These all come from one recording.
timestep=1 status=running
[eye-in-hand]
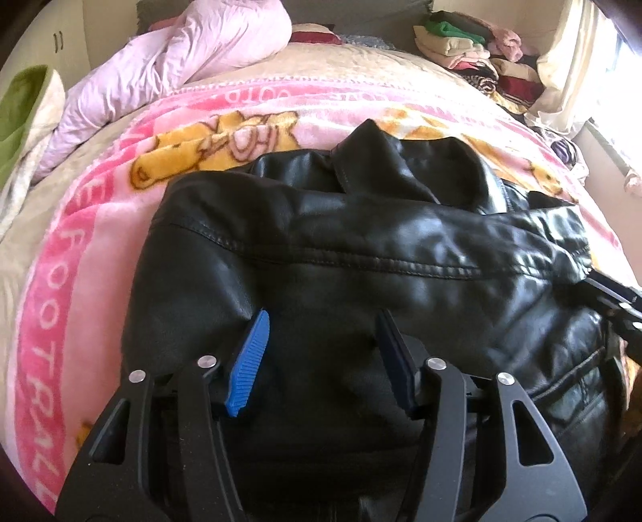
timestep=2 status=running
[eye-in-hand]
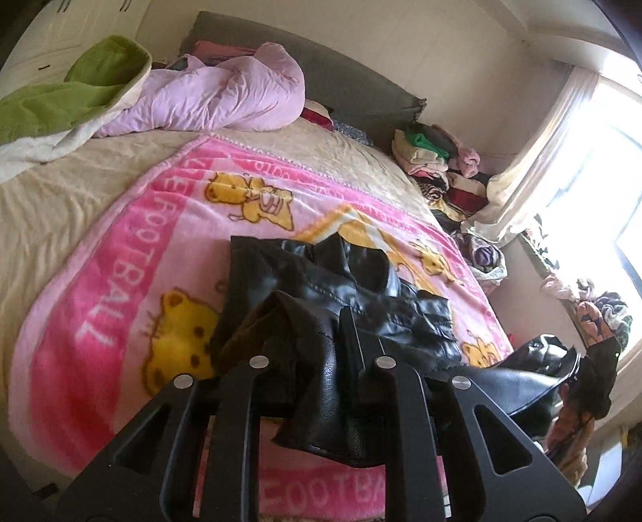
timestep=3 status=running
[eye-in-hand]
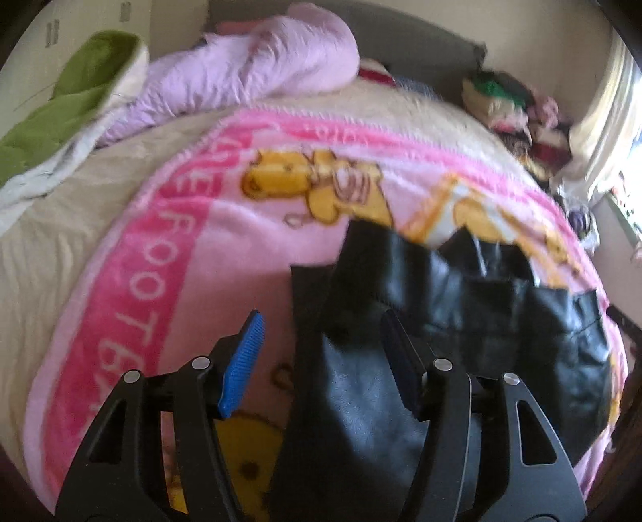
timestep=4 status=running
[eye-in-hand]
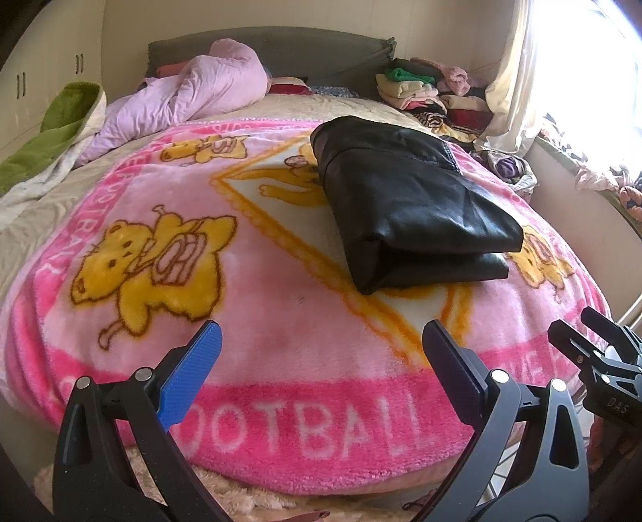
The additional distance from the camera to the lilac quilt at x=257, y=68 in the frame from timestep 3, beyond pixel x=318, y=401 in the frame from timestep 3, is 15.2 inches.
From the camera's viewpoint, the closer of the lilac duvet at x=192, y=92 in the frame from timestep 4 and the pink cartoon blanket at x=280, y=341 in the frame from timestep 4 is the pink cartoon blanket.
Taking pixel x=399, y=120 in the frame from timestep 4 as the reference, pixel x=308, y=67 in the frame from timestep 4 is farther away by 19.3 inches.
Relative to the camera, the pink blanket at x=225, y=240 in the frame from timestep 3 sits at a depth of 9.2 inches.
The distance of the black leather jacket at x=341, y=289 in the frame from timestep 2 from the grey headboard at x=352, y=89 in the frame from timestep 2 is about 76.8 inches.
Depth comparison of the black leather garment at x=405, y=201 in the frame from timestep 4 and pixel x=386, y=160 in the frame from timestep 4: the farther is pixel x=386, y=160 in the frame from timestep 4.
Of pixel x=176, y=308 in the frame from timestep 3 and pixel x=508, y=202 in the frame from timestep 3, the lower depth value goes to pixel x=176, y=308 in the frame from timestep 3.
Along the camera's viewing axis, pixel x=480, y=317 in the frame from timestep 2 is 24.3 inches out.
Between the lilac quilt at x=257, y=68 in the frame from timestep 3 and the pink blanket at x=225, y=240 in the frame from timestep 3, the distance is 22.3 inches.
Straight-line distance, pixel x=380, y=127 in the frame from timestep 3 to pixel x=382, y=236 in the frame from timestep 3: 19.4 inches.
